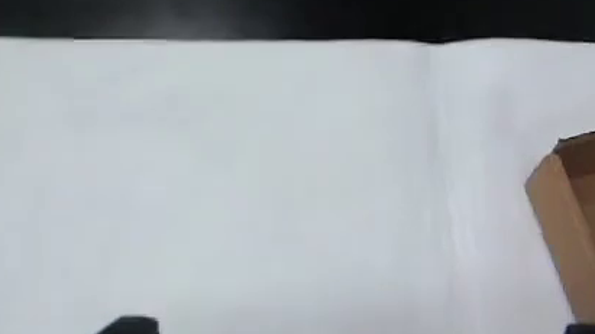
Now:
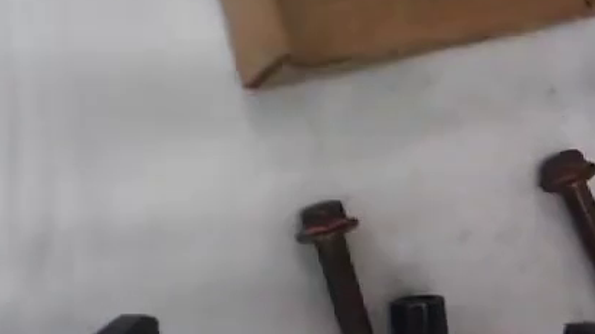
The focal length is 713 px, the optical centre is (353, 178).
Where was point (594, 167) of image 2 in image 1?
out of view
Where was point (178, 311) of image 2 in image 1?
out of view
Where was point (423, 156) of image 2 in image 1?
out of view
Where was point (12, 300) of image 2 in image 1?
out of view
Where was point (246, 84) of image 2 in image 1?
out of view
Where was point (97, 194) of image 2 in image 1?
out of view
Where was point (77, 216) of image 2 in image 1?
out of view
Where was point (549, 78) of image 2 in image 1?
out of view
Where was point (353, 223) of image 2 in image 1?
out of view
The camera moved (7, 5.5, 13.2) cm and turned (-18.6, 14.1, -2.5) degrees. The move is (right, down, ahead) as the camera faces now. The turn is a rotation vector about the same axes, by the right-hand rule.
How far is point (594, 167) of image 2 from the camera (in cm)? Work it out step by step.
Match in image 1: out of view, so can't triangulate
Estimated depth ≈ 25.0 cm
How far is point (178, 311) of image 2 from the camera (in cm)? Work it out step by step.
Match in image 1: out of view, so can't triangulate
Estimated depth ≈ 21.1 cm
